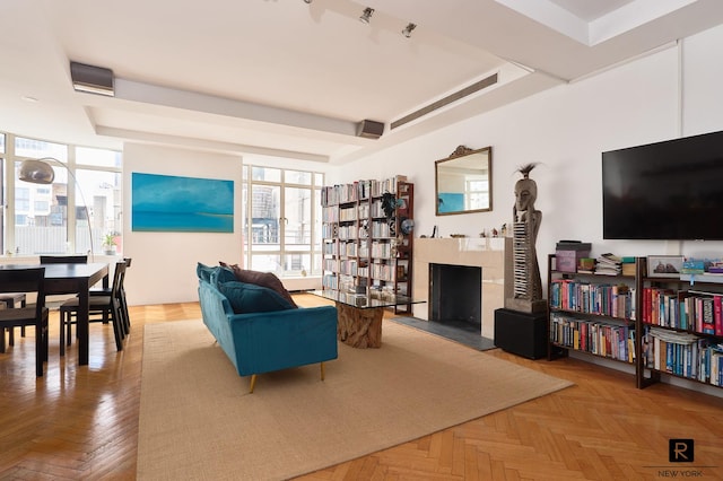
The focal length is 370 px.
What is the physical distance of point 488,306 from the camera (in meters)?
4.53

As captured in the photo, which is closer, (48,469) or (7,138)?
(48,469)

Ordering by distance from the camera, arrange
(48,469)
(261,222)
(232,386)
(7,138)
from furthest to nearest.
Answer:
(261,222), (7,138), (232,386), (48,469)

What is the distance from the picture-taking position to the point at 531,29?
9.54 feet

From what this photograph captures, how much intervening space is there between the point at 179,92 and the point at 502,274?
454cm

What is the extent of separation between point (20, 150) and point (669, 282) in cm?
869

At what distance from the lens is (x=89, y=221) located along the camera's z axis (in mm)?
6461

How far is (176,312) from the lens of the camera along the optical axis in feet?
20.2

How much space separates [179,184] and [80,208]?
5.50ft

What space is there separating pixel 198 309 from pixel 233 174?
281 centimetres

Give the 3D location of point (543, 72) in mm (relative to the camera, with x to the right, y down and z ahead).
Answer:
(1785, -1641, 3637)

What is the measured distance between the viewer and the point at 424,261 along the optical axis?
560 centimetres

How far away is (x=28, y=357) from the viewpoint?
3.63 metres

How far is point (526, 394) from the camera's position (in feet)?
9.45

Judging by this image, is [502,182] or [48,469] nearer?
[48,469]

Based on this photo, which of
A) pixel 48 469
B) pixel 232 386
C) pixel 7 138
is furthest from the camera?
pixel 7 138

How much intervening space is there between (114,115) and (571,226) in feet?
20.5

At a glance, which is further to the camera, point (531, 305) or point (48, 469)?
point (531, 305)

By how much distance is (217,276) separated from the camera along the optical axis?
3434mm

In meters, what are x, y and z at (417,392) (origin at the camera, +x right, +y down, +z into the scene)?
(0.44, 1.19, 2.92)

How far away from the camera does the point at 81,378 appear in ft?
10.3

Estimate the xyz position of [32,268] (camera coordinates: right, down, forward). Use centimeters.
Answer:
(-290, 24, 328)

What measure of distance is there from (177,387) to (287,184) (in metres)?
6.25
